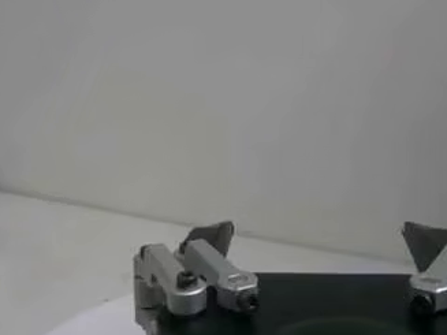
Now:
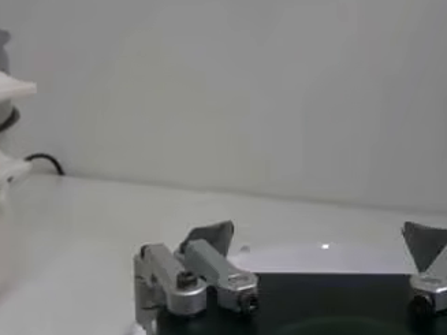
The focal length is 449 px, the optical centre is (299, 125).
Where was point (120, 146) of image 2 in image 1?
[54, 163]
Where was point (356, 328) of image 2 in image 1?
on the gripper
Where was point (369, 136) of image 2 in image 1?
[312, 171]
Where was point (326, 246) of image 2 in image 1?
hidden
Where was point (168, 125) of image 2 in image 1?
[106, 144]
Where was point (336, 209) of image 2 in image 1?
[273, 245]
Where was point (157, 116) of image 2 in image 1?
[95, 135]
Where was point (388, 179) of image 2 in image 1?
[329, 217]
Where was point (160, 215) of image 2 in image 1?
[82, 239]
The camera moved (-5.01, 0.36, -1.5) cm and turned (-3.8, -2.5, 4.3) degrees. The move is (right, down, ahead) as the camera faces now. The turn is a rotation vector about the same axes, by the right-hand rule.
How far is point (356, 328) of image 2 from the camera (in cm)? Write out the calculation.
In image 1: it moves with the camera, so can't triangulate
Depth by eye ≈ 13.6 cm
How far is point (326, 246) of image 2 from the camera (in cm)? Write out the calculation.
In image 1: hidden, so can't triangulate
Depth by eye ≈ 50.5 cm
